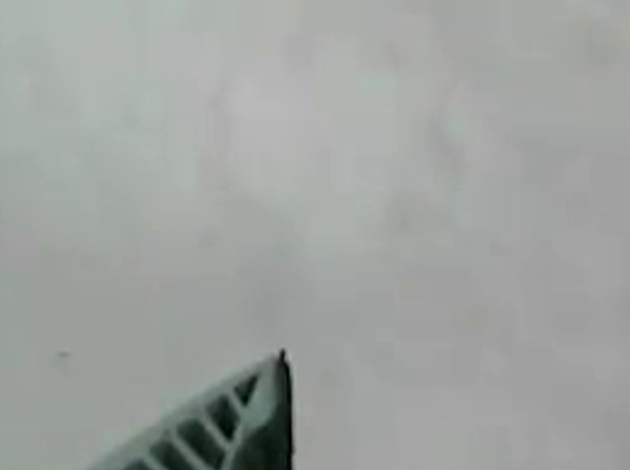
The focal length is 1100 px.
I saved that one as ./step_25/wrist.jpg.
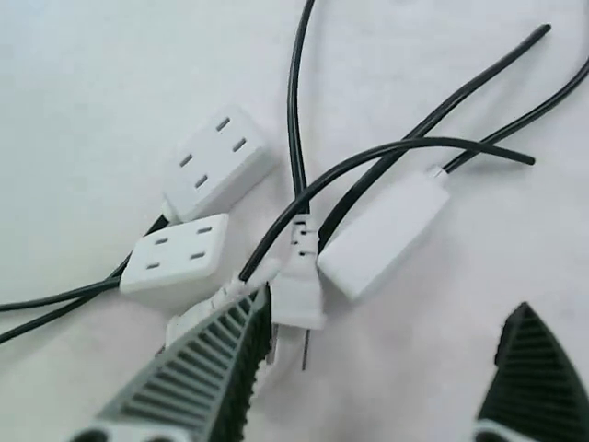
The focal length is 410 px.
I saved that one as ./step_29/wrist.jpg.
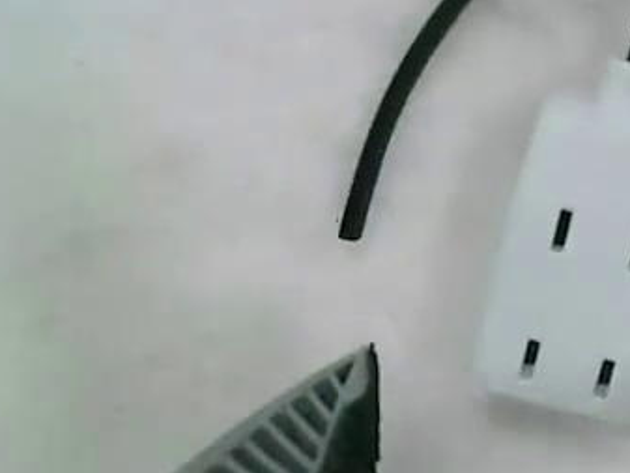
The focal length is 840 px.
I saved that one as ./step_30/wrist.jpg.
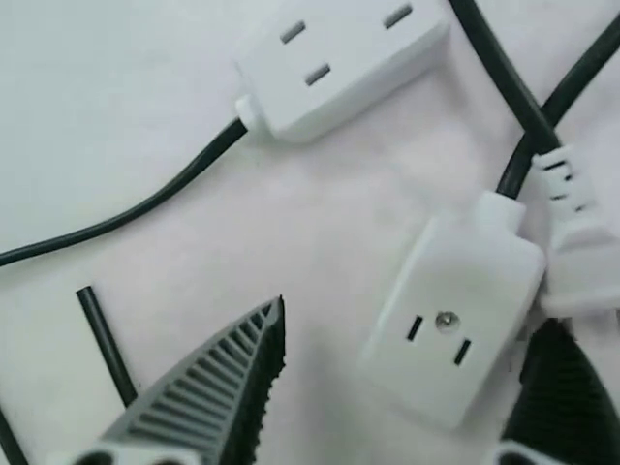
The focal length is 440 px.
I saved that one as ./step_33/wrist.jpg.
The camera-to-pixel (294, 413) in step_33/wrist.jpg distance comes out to 139 mm.
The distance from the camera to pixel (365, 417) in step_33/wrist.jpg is 133 mm.
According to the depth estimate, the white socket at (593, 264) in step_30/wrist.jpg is 145 mm from the camera.
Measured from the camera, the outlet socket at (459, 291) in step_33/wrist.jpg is 104 mm away.
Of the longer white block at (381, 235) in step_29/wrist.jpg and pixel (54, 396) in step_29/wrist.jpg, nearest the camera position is the longer white block at (381, 235) in step_29/wrist.jpg.
